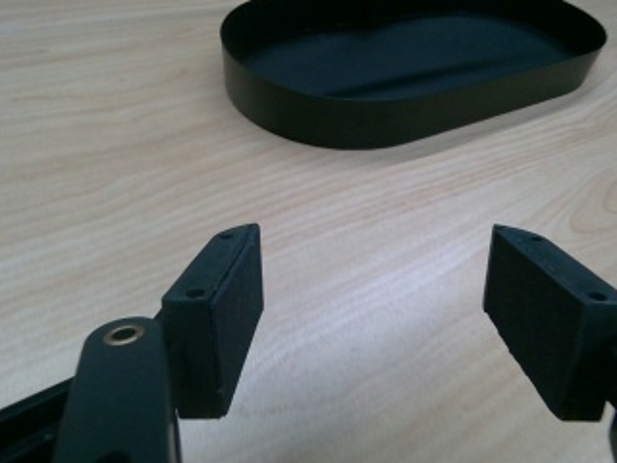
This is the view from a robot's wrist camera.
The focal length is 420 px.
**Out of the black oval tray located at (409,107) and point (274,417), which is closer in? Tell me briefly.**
Point (274,417).

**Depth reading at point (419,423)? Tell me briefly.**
I'd say 13.5 cm.

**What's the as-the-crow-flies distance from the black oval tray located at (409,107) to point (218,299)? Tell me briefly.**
Straight line: 18.2 cm.

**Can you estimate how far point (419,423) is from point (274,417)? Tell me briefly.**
~4.7 cm

